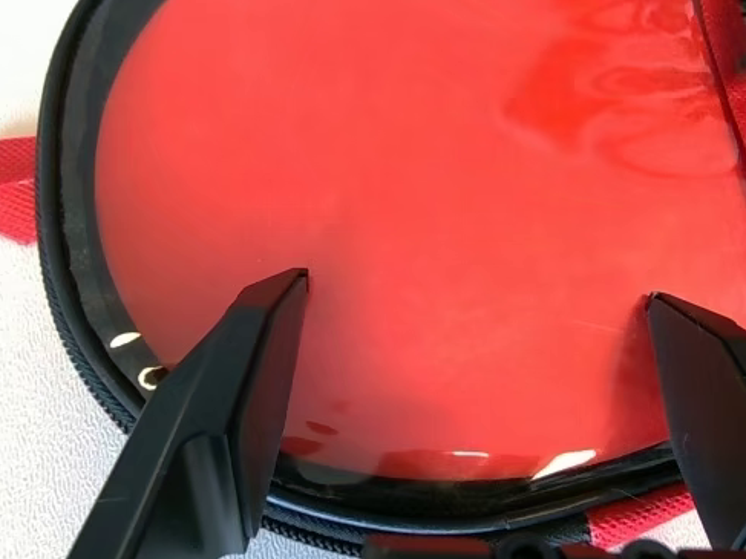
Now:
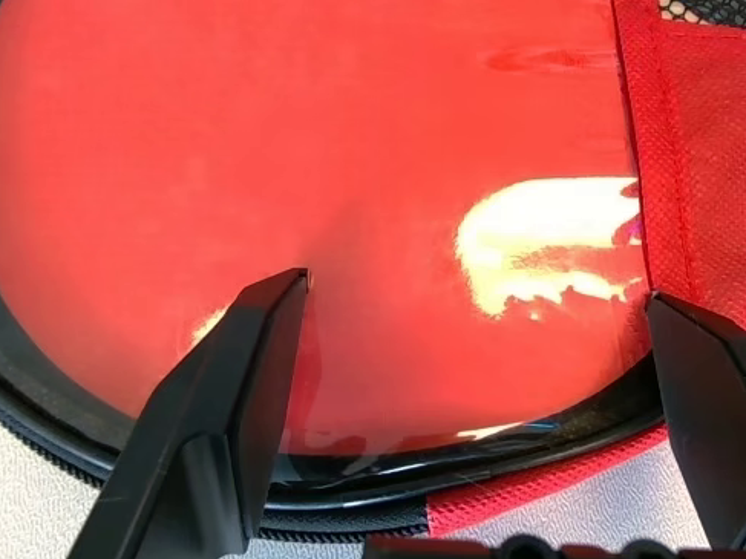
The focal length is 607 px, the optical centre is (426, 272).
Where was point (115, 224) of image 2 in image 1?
[251, 244]
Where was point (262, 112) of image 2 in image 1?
[378, 131]
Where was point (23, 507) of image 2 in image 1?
hidden
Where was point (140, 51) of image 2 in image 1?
[257, 73]
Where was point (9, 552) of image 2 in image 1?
out of view
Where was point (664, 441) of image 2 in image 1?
out of view
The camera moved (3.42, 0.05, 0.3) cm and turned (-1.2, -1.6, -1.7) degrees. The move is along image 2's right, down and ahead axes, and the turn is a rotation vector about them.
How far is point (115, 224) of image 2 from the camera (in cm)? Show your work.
Match in image 1: (251, 244)
Lens distortion: small
With the camera's turn undone = (251, 244) rotated by (1.2, 1.6, 1.7) degrees = (270, 227)
Parallax in x = 270 - 115 = 155 px
Pixels from centre = 270 - 426 = -156 px
Depth = (focal length * move right - pixels from centre * move ahead) / parallax = (607 * 3.42 - (-156) * 0.3) / 155 = (2075.94 - (-46.8)) / 155 = 2122.74 / 155 = 13.7 cm
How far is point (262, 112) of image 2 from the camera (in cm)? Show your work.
Match in image 1: (378, 131)
Lens distortion: small
With the camera's turn undone = (378, 131) rotated by (1.2, 1.6, 1.7) degrees = (399, 117)
Parallax in x = 399 - 262 = 137 px
Pixels from centre = 399 - 426 = -27 px
Depth = (focal length * move right - pixels from centre * move ahead) / parallax = (607 * 3.42 - (-27) * 0.3) / 137 = (2075.94 - (-8.1)) / 137 = 2084.04 / 137 = 15.2 cm
